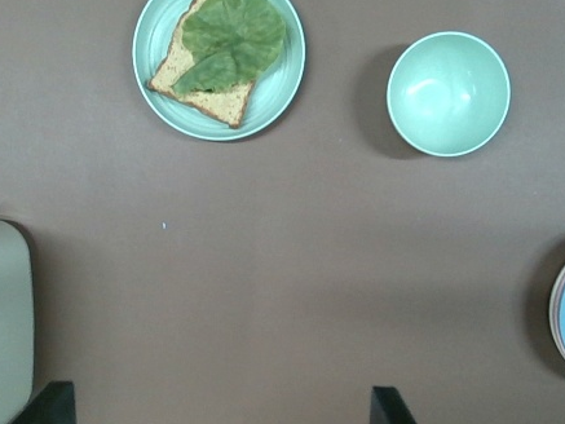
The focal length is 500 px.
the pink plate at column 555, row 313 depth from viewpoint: 60.4 centimetres
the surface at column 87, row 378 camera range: 61.5 centimetres
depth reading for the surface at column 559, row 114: 61.9 centimetres
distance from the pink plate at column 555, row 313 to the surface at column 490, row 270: 8.5 centimetres
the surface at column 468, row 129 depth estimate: 59.2 centimetres
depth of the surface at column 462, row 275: 62.6 centimetres
